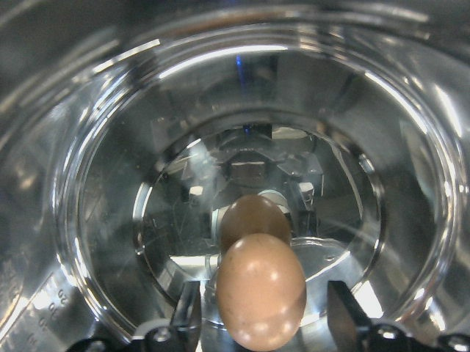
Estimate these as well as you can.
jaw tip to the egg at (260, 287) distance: 31 mm
